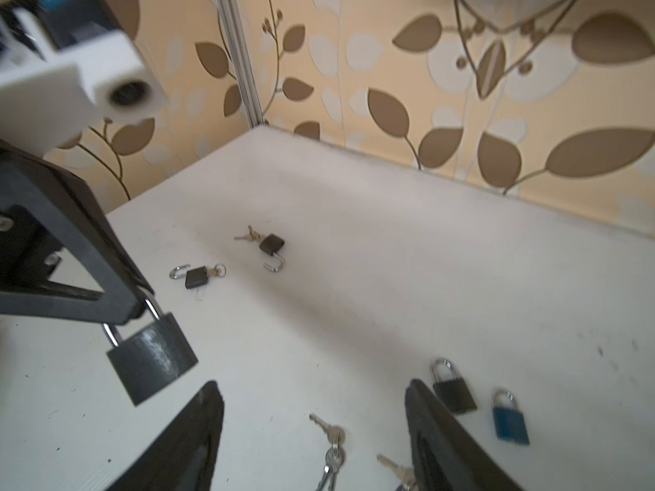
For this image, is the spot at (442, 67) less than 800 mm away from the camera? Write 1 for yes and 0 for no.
1
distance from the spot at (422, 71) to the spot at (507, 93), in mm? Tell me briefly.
roughly 140 mm
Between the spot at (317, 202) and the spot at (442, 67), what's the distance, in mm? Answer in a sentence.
That's roughly 301 mm.
